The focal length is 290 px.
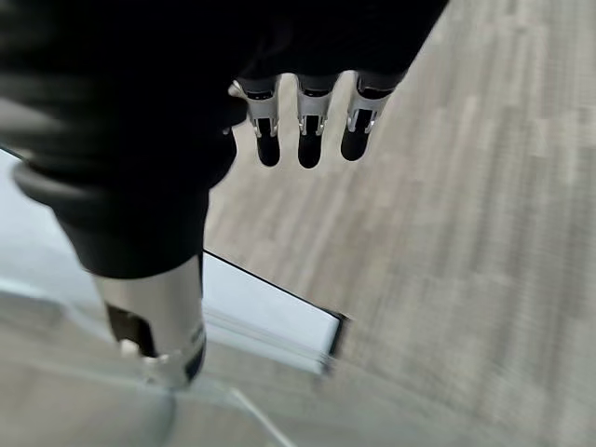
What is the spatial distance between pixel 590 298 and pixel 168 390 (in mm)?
695

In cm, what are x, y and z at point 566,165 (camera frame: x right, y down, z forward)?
(62.3, -15.9, 63.6)

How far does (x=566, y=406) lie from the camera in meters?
0.471

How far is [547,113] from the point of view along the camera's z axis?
71.5cm

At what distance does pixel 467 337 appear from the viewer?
0.624 metres

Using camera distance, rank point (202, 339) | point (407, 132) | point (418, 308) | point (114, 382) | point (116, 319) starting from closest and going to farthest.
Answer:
point (116, 319) < point (202, 339) < point (114, 382) < point (418, 308) < point (407, 132)

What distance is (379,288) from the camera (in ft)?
2.725

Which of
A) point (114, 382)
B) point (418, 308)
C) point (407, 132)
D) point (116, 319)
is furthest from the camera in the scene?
point (407, 132)

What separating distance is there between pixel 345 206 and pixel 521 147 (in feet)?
1.723

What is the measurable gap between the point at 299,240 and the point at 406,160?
0.497m

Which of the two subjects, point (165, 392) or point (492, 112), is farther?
point (492, 112)

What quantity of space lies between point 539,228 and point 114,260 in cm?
80.7

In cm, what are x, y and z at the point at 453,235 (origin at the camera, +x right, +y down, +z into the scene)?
(43.6, -0.7, 74.6)

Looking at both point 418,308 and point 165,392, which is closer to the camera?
point 165,392

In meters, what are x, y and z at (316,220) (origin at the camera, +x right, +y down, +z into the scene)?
(0.138, -0.071, 1.192)

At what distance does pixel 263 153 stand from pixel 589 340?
660 mm

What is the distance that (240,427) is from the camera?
0.262 m

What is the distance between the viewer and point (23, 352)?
0.204 meters

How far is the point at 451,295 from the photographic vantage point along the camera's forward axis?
686 mm

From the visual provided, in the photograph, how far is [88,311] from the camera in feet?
0.818

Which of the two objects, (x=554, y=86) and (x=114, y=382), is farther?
(x=554, y=86)

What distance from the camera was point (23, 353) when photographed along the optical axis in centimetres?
20.4

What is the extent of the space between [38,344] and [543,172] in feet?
3.019
